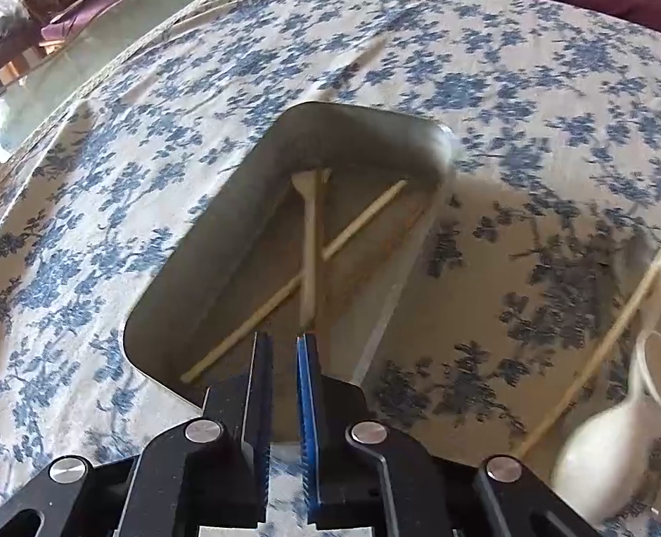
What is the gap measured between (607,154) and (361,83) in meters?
0.230

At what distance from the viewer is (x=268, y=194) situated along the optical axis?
28.9cm

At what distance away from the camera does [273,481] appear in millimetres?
200

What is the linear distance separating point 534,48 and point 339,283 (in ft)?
1.135

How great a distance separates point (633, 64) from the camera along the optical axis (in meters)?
0.353

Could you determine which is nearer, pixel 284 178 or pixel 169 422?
pixel 169 422

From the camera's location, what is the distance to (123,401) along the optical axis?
0.234 metres

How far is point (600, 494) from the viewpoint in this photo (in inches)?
6.01

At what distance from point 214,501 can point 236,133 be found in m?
0.341

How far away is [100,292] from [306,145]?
18.4 centimetres

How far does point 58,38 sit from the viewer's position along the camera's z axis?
44.30 inches

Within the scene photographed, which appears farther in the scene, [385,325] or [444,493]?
[385,325]

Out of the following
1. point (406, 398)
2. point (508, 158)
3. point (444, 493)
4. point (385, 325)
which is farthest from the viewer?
point (508, 158)

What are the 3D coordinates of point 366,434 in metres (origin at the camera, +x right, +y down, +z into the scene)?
(0.008, 0.033, 0.082)

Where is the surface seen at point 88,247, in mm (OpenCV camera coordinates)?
(-195, -15, 312)

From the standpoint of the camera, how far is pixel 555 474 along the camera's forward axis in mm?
179

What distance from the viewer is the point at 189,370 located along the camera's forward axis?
0.785ft

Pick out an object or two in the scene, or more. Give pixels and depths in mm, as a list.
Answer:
- white spoon [617,442]: 159 mm
